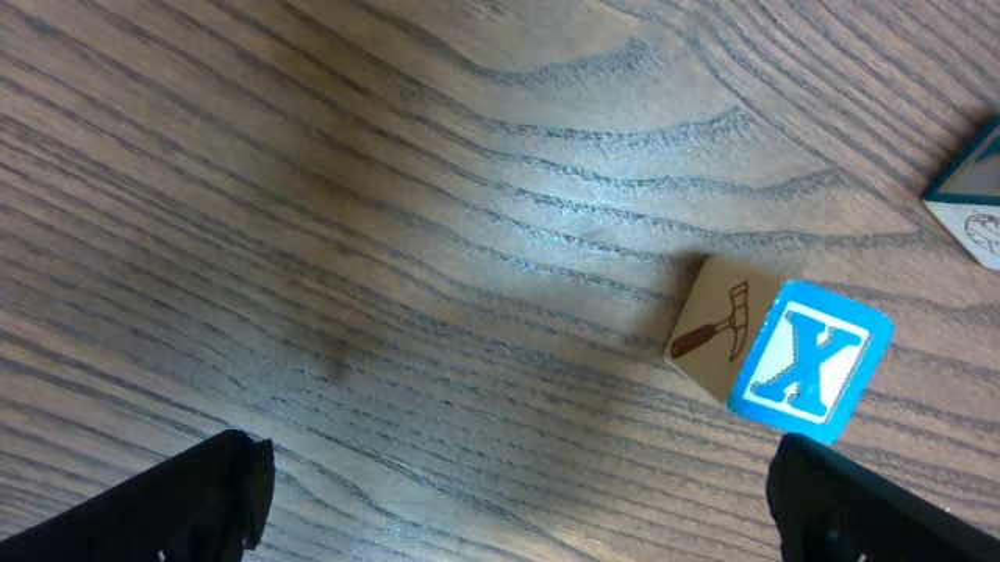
In this camera frame, the fingers aim at the wooden cube near <775, 342> once they move up.
The lateral offset of the wooden cube near <775, 342> from the gripper fingertips is six centimetres right.
Along the tool axis, the wooden cube near <775, 342> sits beyond the tool tip by two centimetres.
